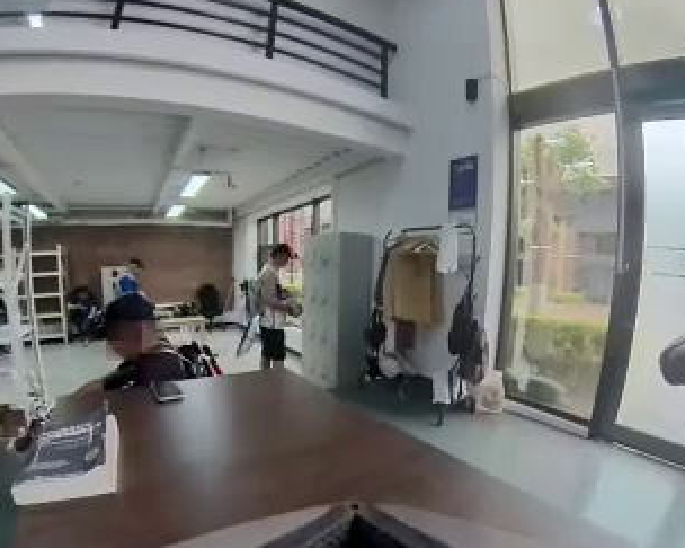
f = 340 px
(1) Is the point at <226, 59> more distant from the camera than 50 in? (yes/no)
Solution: Yes
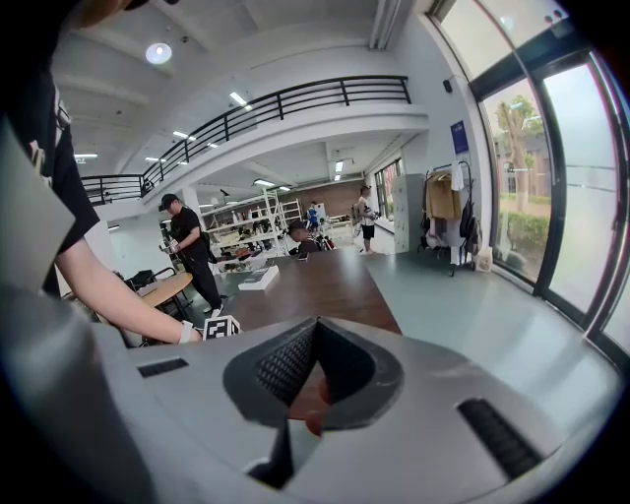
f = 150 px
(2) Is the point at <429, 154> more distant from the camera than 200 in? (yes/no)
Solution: No
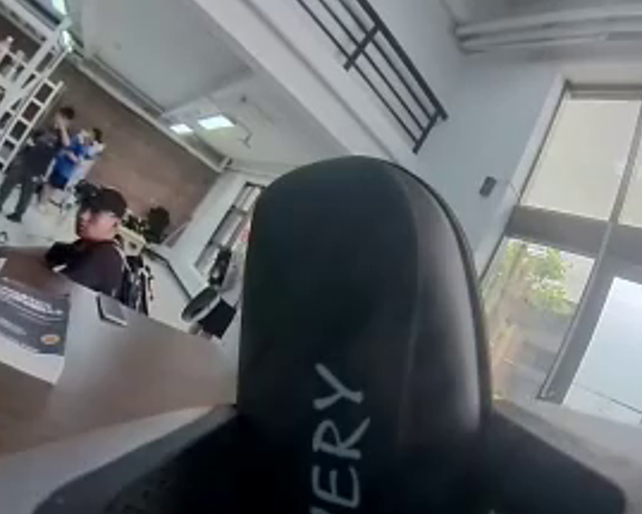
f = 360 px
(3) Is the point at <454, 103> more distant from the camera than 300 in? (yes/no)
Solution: No
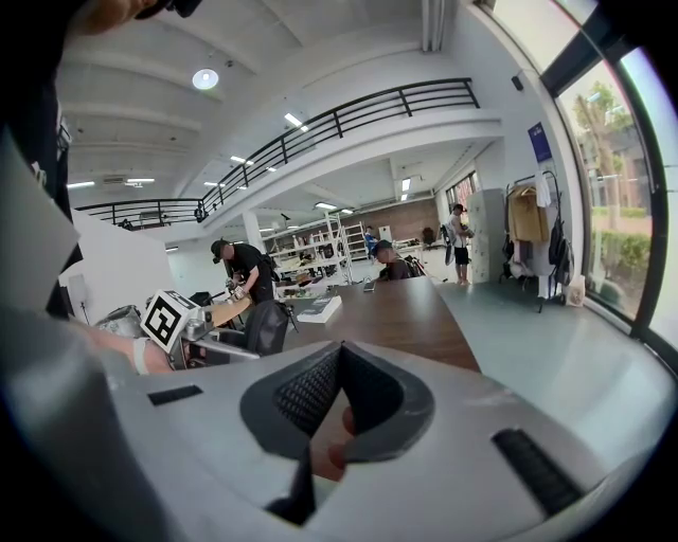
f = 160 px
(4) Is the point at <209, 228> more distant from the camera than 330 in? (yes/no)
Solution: No
